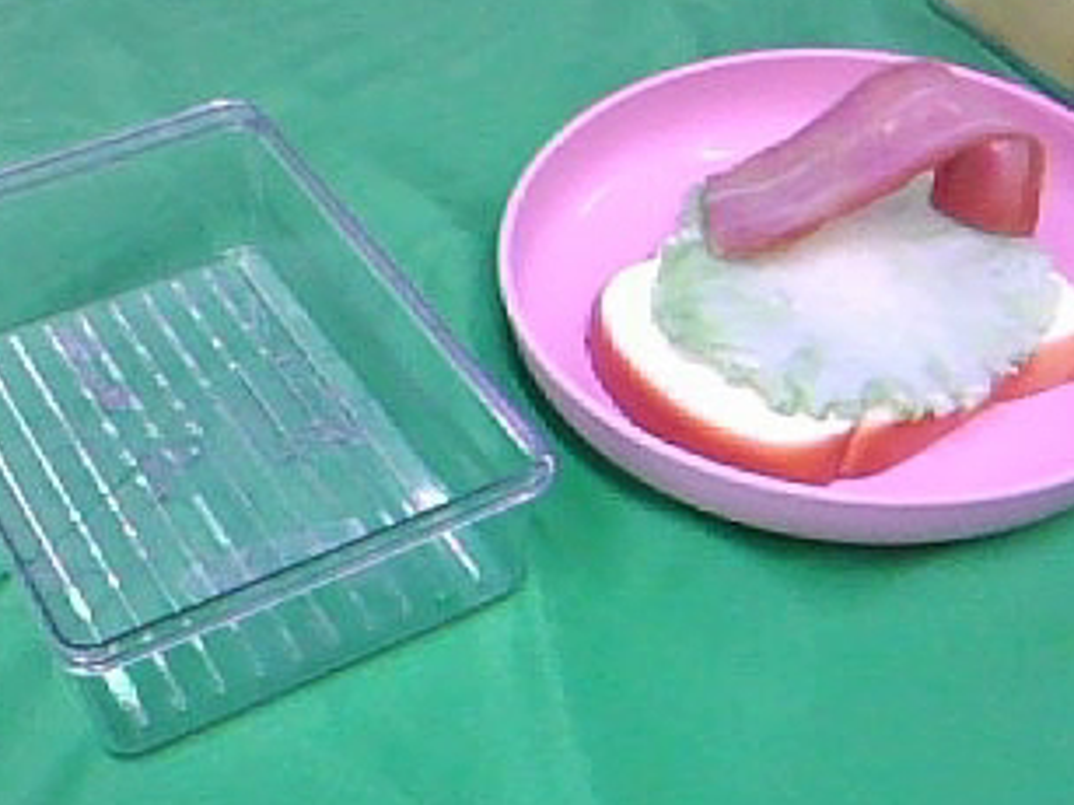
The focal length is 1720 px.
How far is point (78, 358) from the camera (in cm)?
53.8
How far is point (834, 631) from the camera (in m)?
0.458
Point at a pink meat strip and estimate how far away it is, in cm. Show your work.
Pixel: (907, 120)
Endpoints: (733, 167), (1036, 141)
Apparent size = √((1036 − 733)² + (167 − 141)²) = 304 px
Real size ≈ 8.6 cm
Depth = focal length × real size ÷ apparent size = 1720 × 8.6 ÷ 304 = 48.7 cm
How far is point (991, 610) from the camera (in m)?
0.462
